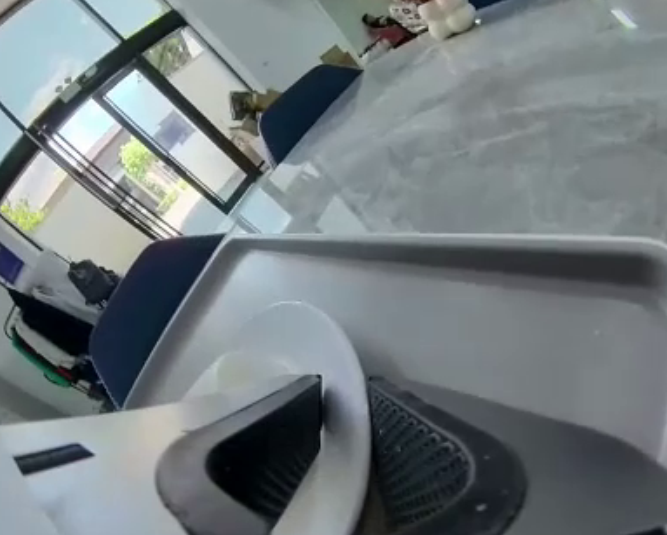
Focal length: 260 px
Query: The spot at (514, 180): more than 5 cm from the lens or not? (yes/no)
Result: yes
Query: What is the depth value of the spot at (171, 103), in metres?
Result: Depth: 2.757 m.
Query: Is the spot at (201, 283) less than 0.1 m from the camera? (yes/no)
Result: no
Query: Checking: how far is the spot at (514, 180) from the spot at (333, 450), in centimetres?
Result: Somewhere around 16.9 cm.
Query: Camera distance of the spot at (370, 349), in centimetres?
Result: Estimated at 12.3 cm.
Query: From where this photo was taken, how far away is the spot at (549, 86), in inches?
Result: Close to 5.9 in.
